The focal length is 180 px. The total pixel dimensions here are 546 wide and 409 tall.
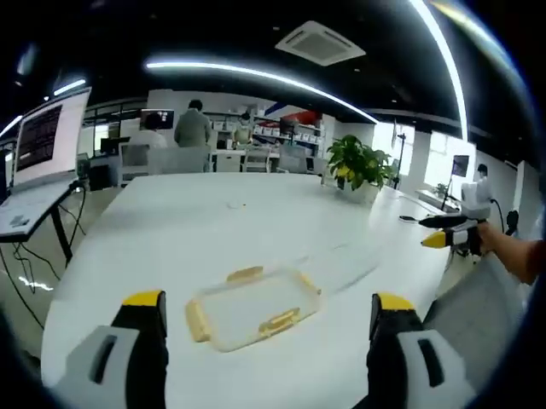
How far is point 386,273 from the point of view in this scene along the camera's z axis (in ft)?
1.06

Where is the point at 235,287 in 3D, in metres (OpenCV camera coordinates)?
(-0.055, 0.122, 0.266)

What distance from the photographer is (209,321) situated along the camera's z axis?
0.20 metres

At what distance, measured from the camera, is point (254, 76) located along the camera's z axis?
4177 mm

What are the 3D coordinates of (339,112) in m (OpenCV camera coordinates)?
(2.842, -4.064, 6.167)

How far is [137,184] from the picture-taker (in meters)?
0.73

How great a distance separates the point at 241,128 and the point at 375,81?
152.26 inches

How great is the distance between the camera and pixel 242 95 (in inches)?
210.89

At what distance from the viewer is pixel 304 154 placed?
2894 mm

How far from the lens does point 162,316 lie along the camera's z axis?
2.94 inches

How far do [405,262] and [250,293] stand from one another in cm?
40.8

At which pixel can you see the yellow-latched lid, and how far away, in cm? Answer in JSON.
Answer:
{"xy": [251, 312], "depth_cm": 22.4}

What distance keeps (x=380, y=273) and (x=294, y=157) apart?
2700 millimetres

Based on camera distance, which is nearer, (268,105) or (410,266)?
(410,266)

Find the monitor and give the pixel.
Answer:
(49, 136)

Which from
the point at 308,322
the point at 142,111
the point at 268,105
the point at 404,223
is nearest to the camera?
the point at 308,322

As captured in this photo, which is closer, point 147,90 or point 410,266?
point 410,266

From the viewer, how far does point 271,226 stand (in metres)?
0.49

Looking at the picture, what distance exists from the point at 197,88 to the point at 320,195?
6086mm
